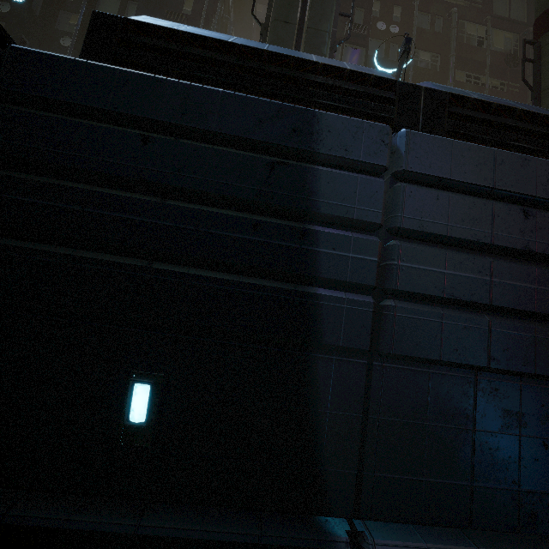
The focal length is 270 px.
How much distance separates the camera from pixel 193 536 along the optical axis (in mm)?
3344

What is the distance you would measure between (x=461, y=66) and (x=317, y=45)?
1654 centimetres

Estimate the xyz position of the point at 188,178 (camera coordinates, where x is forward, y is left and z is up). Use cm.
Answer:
(392, 123, 136)

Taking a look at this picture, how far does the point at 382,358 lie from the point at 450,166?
3236 mm

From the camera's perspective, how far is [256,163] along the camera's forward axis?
4055mm

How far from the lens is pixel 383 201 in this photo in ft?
13.8

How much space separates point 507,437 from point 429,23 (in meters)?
25.4

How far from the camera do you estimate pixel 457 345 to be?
4012 millimetres

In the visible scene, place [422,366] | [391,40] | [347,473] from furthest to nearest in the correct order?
[391,40]
[422,366]
[347,473]

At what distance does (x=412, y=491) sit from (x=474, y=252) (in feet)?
12.2

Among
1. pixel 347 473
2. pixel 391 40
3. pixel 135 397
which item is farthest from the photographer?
pixel 391 40

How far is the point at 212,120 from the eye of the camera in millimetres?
4070

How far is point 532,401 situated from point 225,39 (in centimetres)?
806

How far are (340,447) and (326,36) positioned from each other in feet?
40.0

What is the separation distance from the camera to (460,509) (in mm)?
3914

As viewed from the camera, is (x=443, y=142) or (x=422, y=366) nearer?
(x=422, y=366)

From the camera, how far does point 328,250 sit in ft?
13.1

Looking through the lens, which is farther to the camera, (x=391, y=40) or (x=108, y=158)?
(x=391, y=40)

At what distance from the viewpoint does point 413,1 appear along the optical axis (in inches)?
738

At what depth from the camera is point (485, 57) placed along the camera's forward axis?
18391 millimetres

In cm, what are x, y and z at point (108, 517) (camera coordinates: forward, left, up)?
(334, 202, -296)

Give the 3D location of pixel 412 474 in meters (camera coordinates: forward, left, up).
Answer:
(3.91, -1.96, -2.85)

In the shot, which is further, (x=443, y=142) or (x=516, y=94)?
(x=516, y=94)
